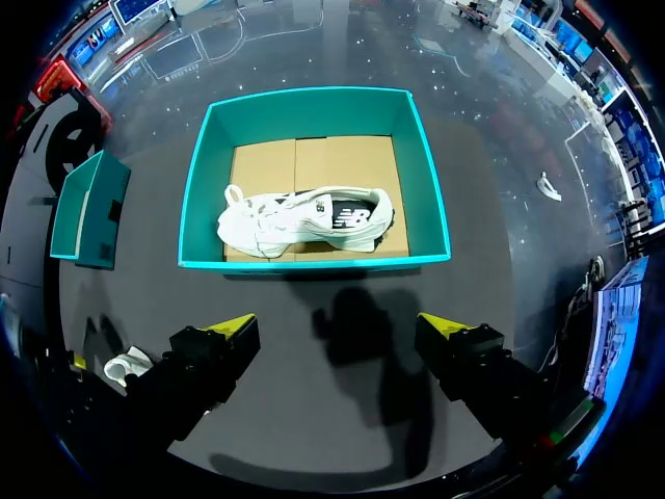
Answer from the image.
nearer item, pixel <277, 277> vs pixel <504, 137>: pixel <277, 277>
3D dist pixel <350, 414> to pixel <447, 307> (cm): 28
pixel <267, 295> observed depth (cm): 38
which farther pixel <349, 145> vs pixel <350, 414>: pixel <349, 145>
